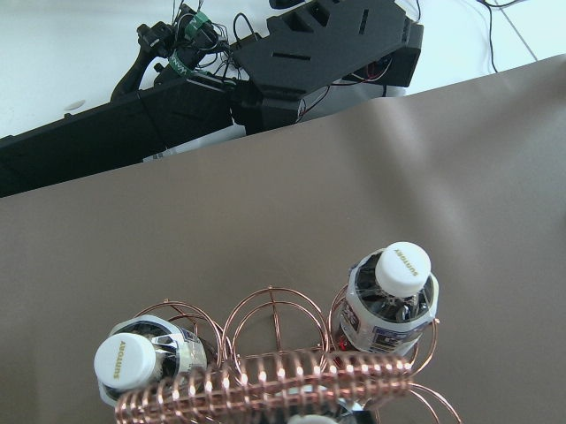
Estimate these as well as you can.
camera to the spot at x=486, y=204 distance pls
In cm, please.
About 48.3 cm.
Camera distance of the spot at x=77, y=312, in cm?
About 44.0 cm.
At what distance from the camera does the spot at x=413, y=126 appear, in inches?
About 20.8 in.
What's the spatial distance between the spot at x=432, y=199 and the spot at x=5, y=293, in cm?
About 49.3 cm.
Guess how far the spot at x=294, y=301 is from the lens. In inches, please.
About 17.4 in.
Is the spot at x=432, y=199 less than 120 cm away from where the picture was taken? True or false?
True.
